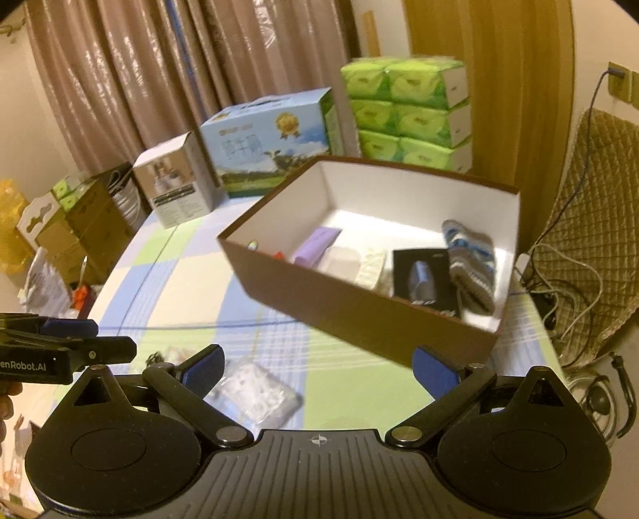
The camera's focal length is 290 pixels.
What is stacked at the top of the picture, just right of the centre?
Green and white plastic-wrapped packs
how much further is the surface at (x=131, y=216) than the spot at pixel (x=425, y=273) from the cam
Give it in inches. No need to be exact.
41 inches
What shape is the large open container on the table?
It is a rectangular box with low, straight sides.
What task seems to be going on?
Sorting small items into a box
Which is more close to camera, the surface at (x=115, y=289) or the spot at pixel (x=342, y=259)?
the spot at pixel (x=342, y=259)
